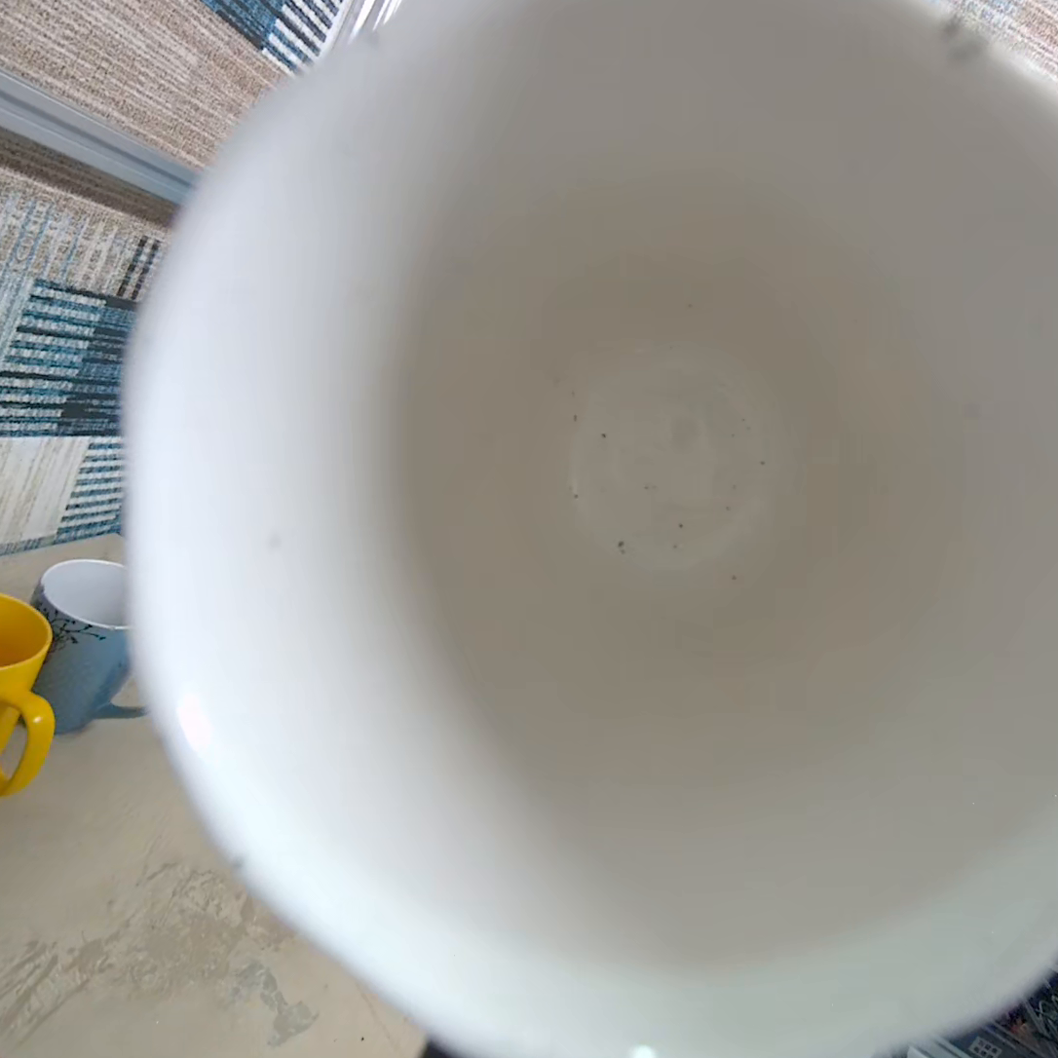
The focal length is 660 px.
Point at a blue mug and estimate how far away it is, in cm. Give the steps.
Location: (82, 585)
Edge pixels: (70, 560), (91, 721)
Apparent size = √((91 − 70)² + (721 − 560)²) = 162 px
True size ≈ 11.6 cm
Distance from the camera = focal length × true size ÷ apparent size = 660 × 11.6 ÷ 162 = 47.3 cm
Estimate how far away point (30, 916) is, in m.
0.39
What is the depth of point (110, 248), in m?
0.60
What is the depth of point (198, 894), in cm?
45.5
